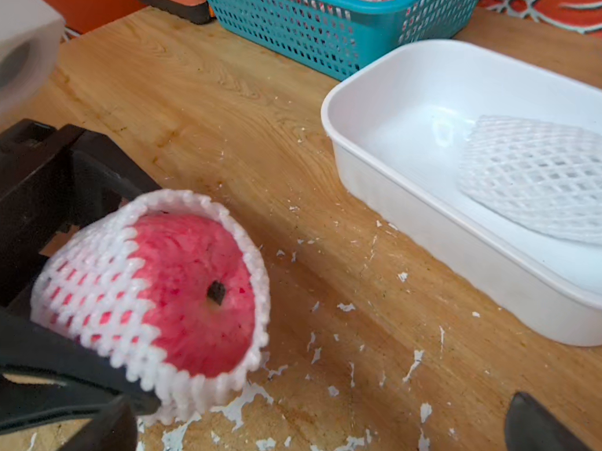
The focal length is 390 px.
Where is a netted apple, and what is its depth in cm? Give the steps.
Pixel: (194, 294)
Endpoints: (83, 227), (257, 368)
Size in the image = sqrt((257 - 83)^2 + (368 - 227)^2) = 224 px
Actual size: about 7.9 cm
Depth = focal length * actual size / size in the image = 390 * 7.9 / 224 = 13.8 cm
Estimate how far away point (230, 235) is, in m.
0.158
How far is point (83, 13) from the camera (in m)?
0.634
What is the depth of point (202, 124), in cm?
41.5
